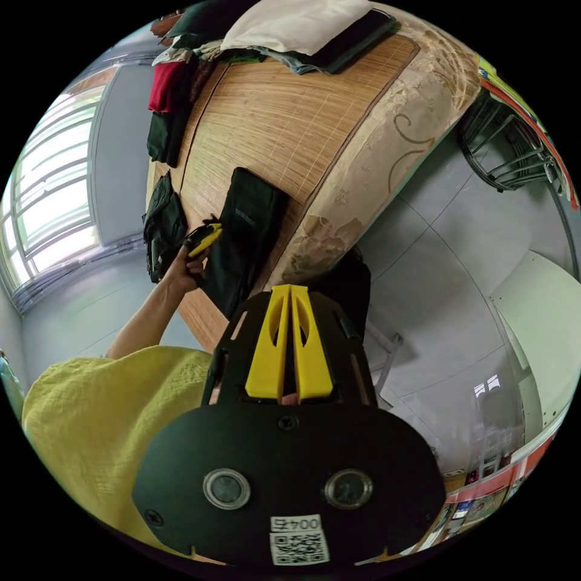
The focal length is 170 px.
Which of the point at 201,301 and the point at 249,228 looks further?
the point at 201,301

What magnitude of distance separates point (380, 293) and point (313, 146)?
2.750 ft

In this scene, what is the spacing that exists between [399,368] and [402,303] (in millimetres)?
537

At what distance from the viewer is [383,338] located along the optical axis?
0.865 m

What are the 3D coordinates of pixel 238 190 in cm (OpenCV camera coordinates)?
(-16.8, -32.9, 46.0)

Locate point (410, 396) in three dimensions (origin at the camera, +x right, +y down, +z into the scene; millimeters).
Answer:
(999, 847, 1051)

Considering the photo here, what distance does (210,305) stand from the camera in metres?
0.945

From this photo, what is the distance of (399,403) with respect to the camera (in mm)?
1138

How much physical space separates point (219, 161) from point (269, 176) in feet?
0.941

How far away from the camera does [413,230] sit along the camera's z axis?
67.5 cm

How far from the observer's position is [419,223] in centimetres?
64.4

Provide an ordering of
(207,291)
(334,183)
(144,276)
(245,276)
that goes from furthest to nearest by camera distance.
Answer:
(144,276) → (207,291) → (245,276) → (334,183)

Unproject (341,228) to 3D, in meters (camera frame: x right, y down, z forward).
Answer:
(0.129, -0.174, 0.410)

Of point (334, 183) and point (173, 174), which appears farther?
point (173, 174)

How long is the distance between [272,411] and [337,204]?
0.414 metres

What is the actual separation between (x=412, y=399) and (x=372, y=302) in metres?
1.013

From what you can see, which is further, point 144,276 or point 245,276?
point 144,276

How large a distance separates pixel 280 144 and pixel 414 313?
1029mm

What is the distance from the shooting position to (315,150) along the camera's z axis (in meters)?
0.312

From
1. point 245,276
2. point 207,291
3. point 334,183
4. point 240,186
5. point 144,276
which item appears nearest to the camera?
point 334,183

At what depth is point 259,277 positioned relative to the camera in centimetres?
59.0

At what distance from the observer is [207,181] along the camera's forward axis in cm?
57.1

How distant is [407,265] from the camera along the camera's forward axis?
765 mm
